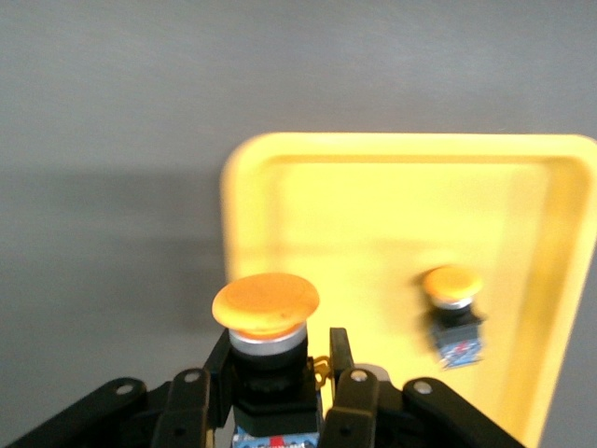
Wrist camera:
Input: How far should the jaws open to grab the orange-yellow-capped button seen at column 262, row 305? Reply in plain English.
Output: The estimated width of the orange-yellow-capped button seen at column 262, row 305 is 38 mm.
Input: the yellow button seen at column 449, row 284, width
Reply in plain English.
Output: Measured across, the yellow button seen at column 449, row 284 comes to 42 mm.
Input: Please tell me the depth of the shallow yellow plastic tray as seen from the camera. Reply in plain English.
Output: The distance between the camera and the shallow yellow plastic tray comes out to 277 mm.
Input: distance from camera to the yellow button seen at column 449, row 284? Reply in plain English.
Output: In camera coordinates, the yellow button seen at column 449, row 284 has a depth of 273 mm.
